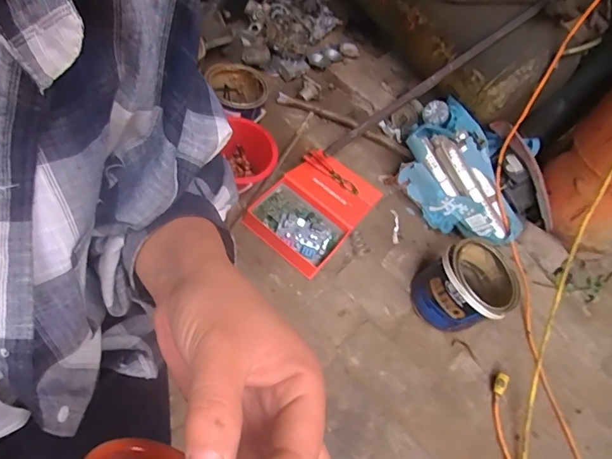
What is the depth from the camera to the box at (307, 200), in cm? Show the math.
Edge pixels: (345, 165), (273, 249)
Real span parallel to the image plane ≈ 27.1 cm
Span in pixels = sqrt((345 - 273)^2 + (249 - 165)^2) = 111 px
Focal length ≈ 420 px
Depth = focal length * real span / span in pixels = 420 * 27.1 / 111 = 102.5 cm
